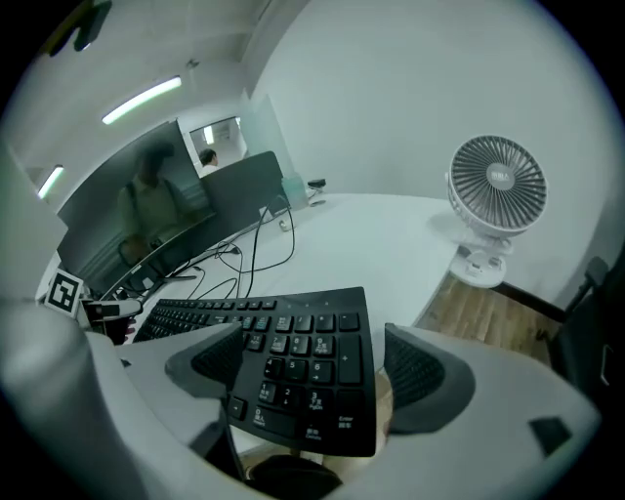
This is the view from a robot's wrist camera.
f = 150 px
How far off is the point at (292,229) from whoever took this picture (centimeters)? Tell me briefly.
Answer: The z-distance from the camera to the point at (292,229) is 39.0 cm.
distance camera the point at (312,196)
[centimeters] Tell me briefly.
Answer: In this image, the depth of the point at (312,196) is roughly 68.0 cm.
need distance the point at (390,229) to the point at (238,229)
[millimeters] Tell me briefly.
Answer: The point at (390,229) and the point at (238,229) sit about 506 mm from each other.
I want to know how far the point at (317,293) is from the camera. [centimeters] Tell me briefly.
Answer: The z-distance from the camera to the point at (317,293) is 13.9 cm.
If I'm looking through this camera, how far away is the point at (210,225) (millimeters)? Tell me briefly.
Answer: Relative to the camera, the point at (210,225) sits at a depth of 463 mm.
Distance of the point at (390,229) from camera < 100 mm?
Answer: No
